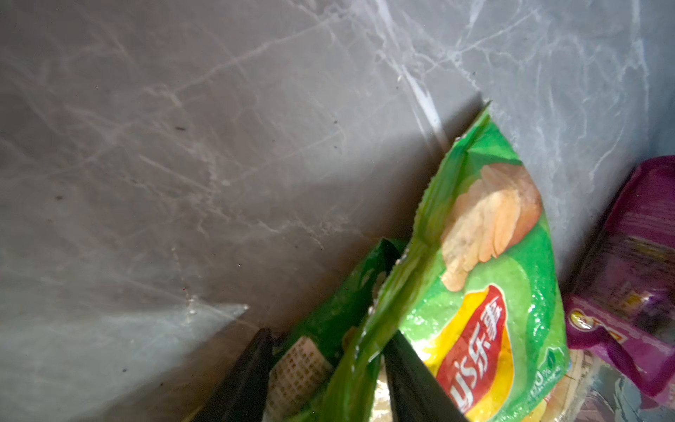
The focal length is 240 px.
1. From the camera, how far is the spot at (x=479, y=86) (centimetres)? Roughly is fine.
11 cm
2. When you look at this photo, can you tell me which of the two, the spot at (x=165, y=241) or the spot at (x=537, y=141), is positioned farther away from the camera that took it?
the spot at (x=537, y=141)
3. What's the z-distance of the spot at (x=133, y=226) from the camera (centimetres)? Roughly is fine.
8 cm
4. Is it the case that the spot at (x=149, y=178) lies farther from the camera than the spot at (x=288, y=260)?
no
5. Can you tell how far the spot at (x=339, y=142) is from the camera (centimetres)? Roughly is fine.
9 cm
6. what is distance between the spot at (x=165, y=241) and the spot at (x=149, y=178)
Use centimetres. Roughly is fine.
2 cm
